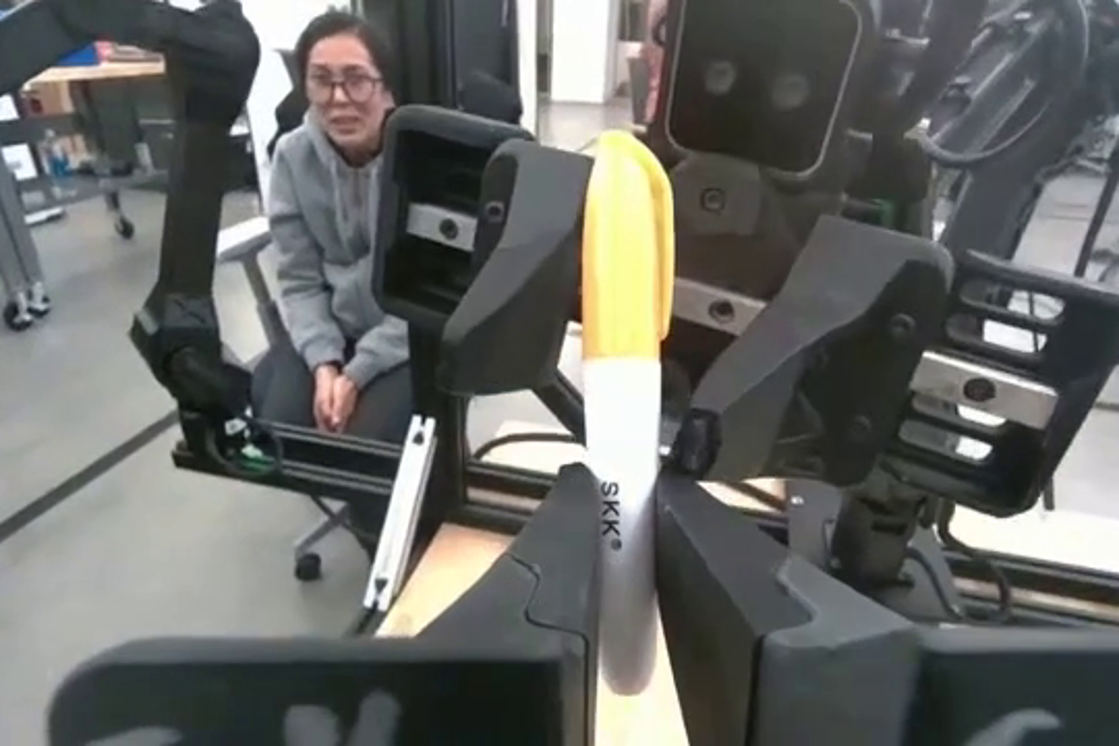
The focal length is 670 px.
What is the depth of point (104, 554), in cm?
165.5
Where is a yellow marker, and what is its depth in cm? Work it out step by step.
Location: (628, 193)
Endpoints: (627, 133), (627, 693)
Size in the image = 693 - 133 = 560 px
True size ≈ 8.9 cm
Depth = focal length × true size / size in the image = 670 × 8.9 / 560 = 10.6 cm
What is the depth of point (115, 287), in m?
3.193
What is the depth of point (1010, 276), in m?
0.158
